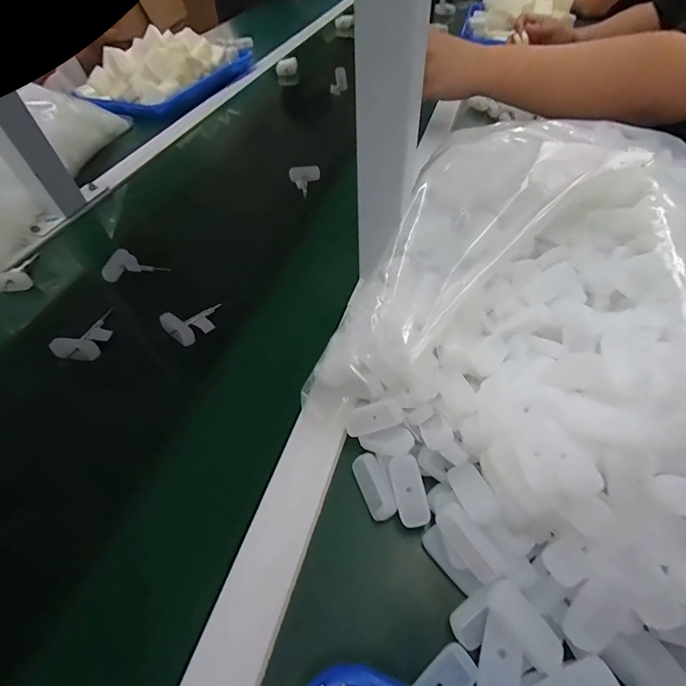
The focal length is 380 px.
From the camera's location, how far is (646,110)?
1.548ft

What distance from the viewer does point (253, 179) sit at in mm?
887

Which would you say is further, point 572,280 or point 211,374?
point 211,374

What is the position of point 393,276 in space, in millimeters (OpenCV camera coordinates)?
(41, -55, 310)

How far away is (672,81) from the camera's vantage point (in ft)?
1.442

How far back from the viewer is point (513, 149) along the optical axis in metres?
0.326

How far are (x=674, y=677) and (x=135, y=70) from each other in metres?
0.964

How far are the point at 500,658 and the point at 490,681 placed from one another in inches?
0.45

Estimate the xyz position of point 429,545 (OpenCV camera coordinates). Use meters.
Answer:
(0.054, 0.127, 0.237)

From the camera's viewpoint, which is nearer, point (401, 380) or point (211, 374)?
point (401, 380)

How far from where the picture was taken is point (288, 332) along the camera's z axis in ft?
2.135

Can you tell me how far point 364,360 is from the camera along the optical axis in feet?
0.902

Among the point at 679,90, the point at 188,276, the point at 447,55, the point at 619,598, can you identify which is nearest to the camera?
the point at 619,598

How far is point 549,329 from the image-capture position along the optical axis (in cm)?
28.4

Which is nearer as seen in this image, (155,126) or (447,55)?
(447,55)

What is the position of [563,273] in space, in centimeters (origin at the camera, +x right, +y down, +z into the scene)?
(17.7, -5.6, 30.1)

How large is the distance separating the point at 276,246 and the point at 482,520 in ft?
2.720

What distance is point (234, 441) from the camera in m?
0.539

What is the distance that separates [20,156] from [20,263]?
120mm

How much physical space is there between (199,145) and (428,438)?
825 mm

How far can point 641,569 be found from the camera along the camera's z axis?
195 mm

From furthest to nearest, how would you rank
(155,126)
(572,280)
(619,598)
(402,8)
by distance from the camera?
(155,126) → (572,280) → (402,8) → (619,598)

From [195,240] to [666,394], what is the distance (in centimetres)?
83.8
